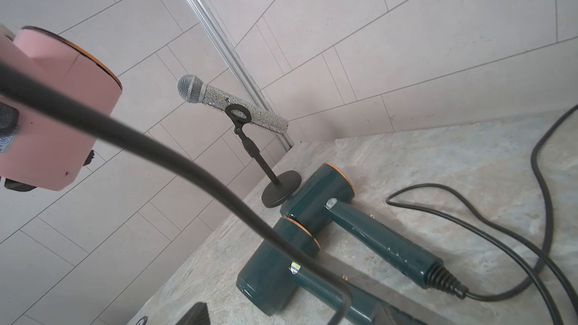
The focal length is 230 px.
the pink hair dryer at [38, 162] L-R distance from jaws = Left 22.6 centimetres
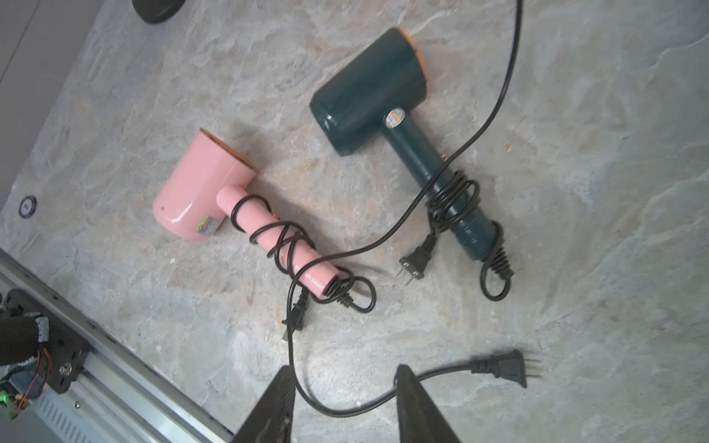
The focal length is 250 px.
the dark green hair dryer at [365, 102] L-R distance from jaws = Right 2.0 centimetres
